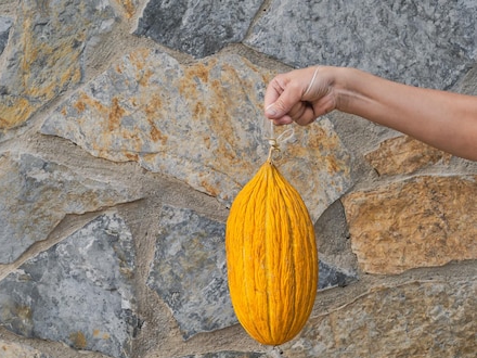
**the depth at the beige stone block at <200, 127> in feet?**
6.0

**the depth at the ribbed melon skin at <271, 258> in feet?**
4.9

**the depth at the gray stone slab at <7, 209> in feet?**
6.2

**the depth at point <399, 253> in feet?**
5.9

